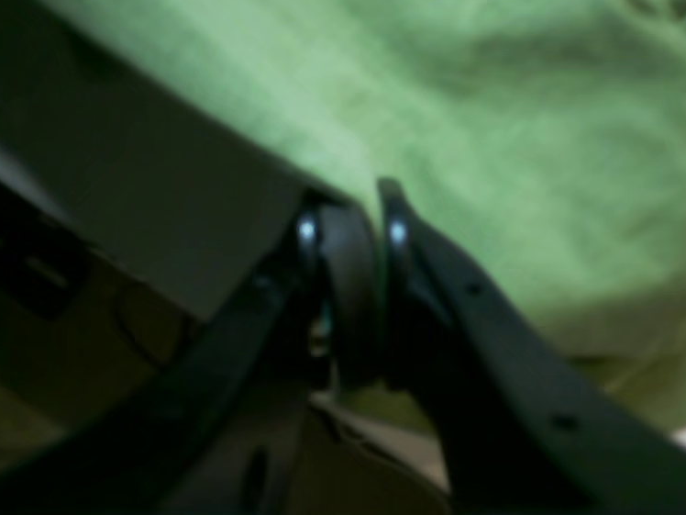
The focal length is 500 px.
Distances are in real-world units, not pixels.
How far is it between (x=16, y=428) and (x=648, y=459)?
1.166 metres

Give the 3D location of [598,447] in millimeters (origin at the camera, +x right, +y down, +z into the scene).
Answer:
(27, 20, 52)

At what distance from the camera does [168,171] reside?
0.195m

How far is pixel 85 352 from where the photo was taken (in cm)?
97.9

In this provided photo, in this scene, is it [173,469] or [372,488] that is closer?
[173,469]

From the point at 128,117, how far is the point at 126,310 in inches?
34.01

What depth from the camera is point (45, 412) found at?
0.978 m

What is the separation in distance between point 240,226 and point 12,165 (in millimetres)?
89

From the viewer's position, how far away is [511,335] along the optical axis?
7.0 centimetres

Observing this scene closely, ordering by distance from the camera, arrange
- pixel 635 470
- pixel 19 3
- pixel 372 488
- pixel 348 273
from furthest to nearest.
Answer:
1. pixel 372 488
2. pixel 19 3
3. pixel 348 273
4. pixel 635 470

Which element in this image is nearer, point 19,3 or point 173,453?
point 173,453

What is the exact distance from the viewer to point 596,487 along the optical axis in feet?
0.152

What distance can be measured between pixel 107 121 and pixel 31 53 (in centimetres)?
3.9

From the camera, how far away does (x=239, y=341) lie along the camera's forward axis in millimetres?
73

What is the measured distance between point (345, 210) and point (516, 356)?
1.80 inches

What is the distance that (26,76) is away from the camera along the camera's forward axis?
0.645 feet

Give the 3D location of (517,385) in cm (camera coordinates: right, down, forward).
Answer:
(2.1, 1.6, 6.1)

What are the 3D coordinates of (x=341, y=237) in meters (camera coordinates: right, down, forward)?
(0.000, -0.004, 0.095)

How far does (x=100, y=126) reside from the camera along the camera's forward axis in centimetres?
19.6

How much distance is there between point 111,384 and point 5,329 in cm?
22.4

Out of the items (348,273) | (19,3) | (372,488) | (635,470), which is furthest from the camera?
(372,488)

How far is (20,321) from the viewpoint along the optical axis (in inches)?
38.64

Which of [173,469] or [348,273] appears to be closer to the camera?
[173,469]
